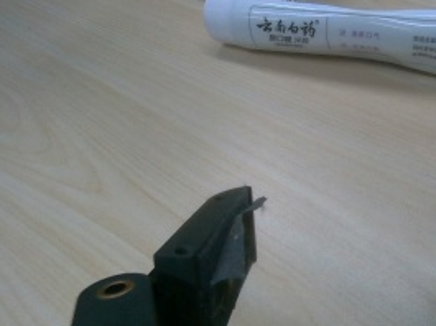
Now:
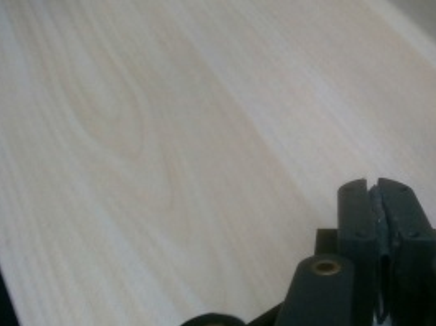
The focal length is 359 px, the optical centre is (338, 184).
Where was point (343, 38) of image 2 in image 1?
[168, 25]
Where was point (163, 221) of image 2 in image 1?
[45, 159]
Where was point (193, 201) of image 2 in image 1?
[68, 141]
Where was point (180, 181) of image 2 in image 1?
[56, 133]
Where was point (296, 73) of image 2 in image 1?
[138, 51]
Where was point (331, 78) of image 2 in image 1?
[163, 47]
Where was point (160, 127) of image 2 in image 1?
[35, 108]
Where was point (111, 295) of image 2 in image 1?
[5, 215]
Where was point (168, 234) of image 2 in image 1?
[51, 165]
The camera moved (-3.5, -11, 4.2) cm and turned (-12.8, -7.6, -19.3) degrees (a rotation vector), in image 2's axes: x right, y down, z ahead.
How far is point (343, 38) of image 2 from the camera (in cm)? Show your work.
In image 1: (168, 25)
Lens distortion: small
With the camera's turn undone = (168, 25) rotated by (12.8, 7.6, 19.3) degrees = (283, -119)
Parallax in y = -119 - 38 = -157 px
Pixels from centre = -119 - 184 = -303 px
Depth = (focal length · move down - pixels from centre · move ahead) / parallax = (359 · (-11) - (-303) · 4.2) / (-157) = (-3949 - (-1272.6)) / (-157) = -2676.4 / (-157) = 17.0 cm
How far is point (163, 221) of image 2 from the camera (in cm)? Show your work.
In image 1: (45, 159)
Lens distortion: small
With the camera's turn undone = (45, 159) rotated by (12.8, 7.6, 19.3) degrees = (136, -4)
Parallax in y = -4 - 221 = -225 px
Pixels from centre = -4 - 184 = -188 px
Depth = (focal length · move down - pixels from centre · move ahead) / parallax = (359 · (-11) - (-188) · 4.2) / (-225) = (-3949 - (-789.6)) / (-225) = -3159.4 / (-225) = 14.0 cm
